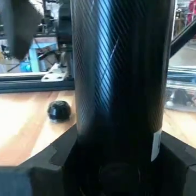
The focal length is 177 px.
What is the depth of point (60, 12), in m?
0.336
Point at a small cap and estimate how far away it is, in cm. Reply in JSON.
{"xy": [59, 110], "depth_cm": 26.3}
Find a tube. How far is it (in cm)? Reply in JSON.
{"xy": [118, 71], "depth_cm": 5.9}
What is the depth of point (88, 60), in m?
0.062
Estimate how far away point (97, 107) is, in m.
0.065
